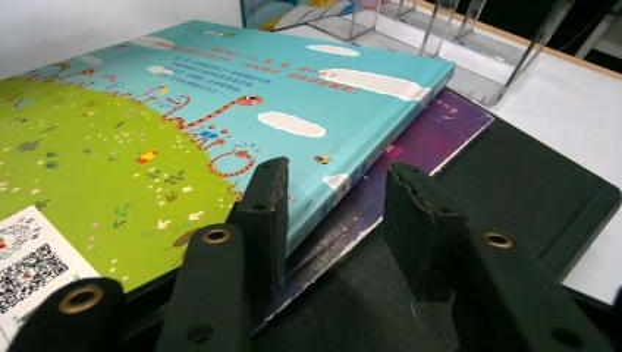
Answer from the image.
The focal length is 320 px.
Of the surface at (x=543, y=217) and the thin purple book located at (x=432, y=128), the more remote from the camera is the thin purple book located at (x=432, y=128).
The surface at (x=37, y=112) and the surface at (x=586, y=18) differ in depth, and the closer of them is the surface at (x=37, y=112).
The surface at (x=143, y=138) is at a depth of 6.7 inches.
The distance from the camera to the surface at (x=618, y=104) is 11.9 inches.
Ranking the surface at (x=583, y=119) and the surface at (x=411, y=85) by depth, the farther comes out as the surface at (x=583, y=119).
Straight-line distance, the surface at (x=543, y=217) to the thin purple book located at (x=432, y=128): 2.8 inches.
